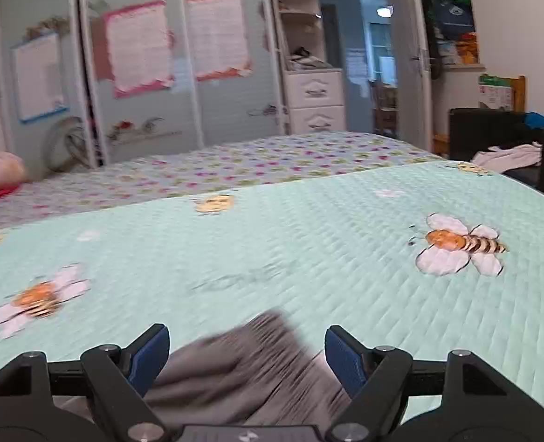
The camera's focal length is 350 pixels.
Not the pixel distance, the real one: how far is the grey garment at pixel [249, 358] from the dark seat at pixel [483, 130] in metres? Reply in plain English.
I'd say 1.68 metres.
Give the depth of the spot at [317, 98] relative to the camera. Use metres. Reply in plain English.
2.26 metres or so.
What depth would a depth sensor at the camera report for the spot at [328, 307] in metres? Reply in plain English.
Roughly 0.33 metres.
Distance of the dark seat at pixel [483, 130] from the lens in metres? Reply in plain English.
I'd say 1.44 metres.
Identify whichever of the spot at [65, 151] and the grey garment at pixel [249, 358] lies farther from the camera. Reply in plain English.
That would be the spot at [65, 151].
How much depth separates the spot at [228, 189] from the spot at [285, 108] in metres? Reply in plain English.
1.52 metres.
